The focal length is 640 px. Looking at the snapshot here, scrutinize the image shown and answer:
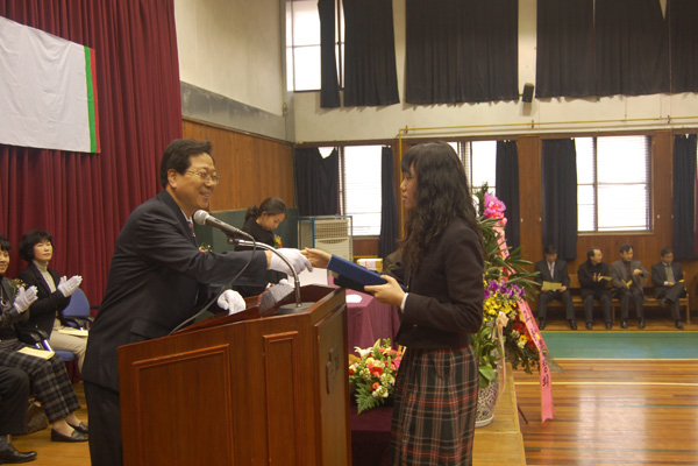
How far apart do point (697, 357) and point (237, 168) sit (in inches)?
227

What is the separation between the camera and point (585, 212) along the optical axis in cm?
1017

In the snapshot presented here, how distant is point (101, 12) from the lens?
5219 mm

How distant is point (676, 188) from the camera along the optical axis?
9727mm

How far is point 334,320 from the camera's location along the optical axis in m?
1.87

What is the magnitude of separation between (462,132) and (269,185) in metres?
3.27

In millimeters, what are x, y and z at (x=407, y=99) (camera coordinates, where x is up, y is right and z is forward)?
(2147, 947, 10297)

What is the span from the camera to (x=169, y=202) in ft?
6.61

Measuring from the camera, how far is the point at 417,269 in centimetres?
198

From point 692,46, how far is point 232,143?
7.00m

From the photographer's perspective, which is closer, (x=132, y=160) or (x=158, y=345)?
(x=158, y=345)

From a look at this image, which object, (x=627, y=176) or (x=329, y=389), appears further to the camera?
(x=627, y=176)

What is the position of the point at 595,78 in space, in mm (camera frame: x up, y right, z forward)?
(2370, 3783, 9820)

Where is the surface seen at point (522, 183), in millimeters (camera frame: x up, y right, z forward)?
(783, 2753, 10109)

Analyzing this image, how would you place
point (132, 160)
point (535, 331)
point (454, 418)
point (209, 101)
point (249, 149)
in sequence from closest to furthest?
1. point (454, 418)
2. point (535, 331)
3. point (132, 160)
4. point (209, 101)
5. point (249, 149)

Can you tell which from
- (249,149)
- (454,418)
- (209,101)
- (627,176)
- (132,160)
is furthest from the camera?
(627,176)

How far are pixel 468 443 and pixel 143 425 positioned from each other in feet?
3.26

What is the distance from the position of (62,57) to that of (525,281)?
362cm

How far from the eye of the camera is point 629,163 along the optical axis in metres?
10.0

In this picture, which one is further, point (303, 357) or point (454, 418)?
point (454, 418)

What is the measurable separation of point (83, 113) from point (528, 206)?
720cm

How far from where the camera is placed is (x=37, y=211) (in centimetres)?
453

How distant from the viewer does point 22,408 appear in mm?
3623
